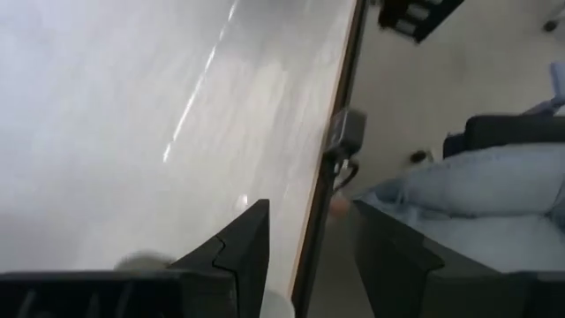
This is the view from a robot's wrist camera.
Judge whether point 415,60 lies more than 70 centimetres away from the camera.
Yes.

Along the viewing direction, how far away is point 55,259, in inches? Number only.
10.1

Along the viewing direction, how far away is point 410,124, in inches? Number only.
57.1

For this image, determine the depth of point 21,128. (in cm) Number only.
27.6

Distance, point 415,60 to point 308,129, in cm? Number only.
149.3

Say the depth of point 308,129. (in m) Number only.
0.350

